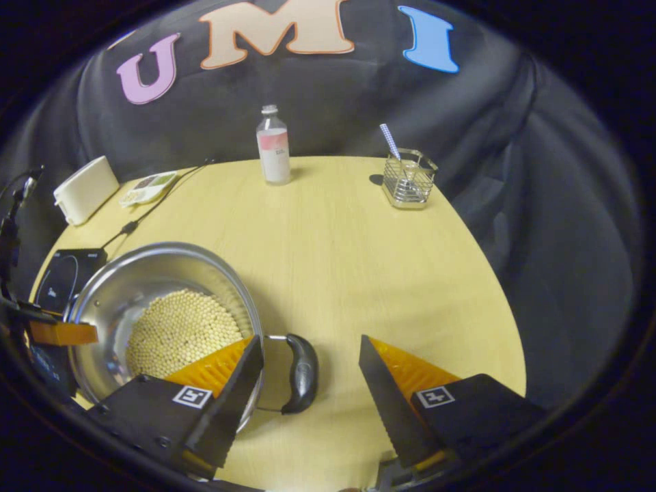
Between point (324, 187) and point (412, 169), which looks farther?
point (324, 187)

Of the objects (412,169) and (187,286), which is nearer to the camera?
(187,286)

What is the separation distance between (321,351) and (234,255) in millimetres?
202

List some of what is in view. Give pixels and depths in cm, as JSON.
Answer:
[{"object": "pot", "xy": [135, 288], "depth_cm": 21.0}]

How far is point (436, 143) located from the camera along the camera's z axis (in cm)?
52.2

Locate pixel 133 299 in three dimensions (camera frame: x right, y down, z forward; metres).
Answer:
(-0.270, 0.084, 0.209)

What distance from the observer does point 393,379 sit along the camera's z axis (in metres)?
0.086

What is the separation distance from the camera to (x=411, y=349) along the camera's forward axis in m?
0.211

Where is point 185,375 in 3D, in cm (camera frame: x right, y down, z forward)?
(-7.0, 7.3, 7.4)

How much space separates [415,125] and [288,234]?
0.490 meters

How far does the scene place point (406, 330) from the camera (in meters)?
0.229

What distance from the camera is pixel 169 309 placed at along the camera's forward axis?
0.233 m

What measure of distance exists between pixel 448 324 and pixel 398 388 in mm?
198

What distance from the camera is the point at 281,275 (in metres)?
0.288

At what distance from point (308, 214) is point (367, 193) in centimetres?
14.2

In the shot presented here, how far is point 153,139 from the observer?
0.459 metres

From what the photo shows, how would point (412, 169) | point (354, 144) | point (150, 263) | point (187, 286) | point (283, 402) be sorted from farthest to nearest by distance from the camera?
point (354, 144)
point (412, 169)
point (187, 286)
point (150, 263)
point (283, 402)

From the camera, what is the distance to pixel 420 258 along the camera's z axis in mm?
311
